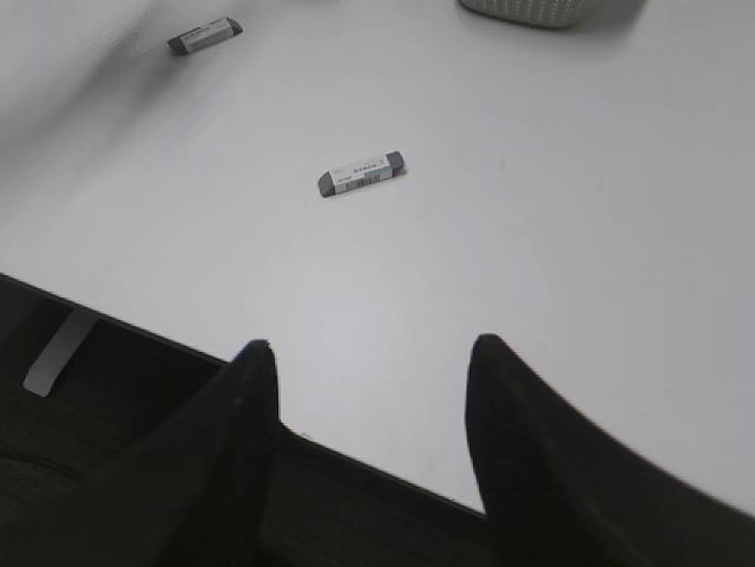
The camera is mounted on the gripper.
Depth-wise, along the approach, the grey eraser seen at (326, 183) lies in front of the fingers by thirty centimetres.
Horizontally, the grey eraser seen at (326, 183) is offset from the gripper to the left.
